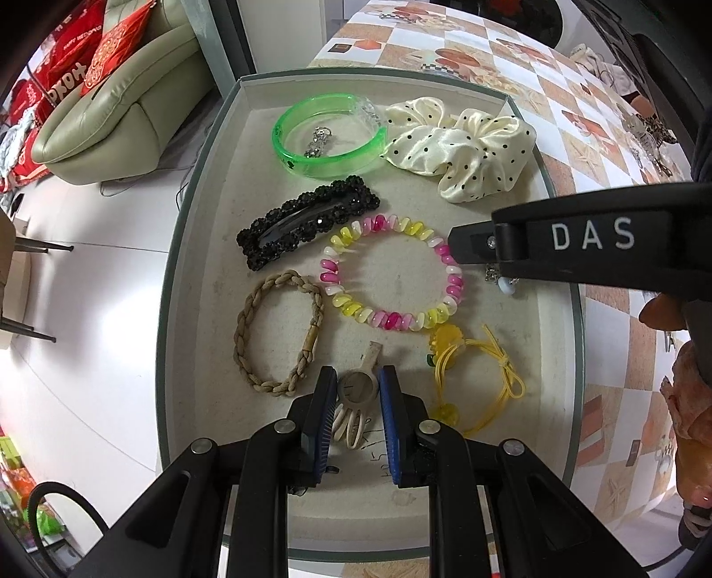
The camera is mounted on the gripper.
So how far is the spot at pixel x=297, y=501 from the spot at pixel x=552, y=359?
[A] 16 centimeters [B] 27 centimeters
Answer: A
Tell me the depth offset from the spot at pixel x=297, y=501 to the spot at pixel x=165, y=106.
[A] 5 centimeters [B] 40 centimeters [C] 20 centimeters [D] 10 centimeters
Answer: B
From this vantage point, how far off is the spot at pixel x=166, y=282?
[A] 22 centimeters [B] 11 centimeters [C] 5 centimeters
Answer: B
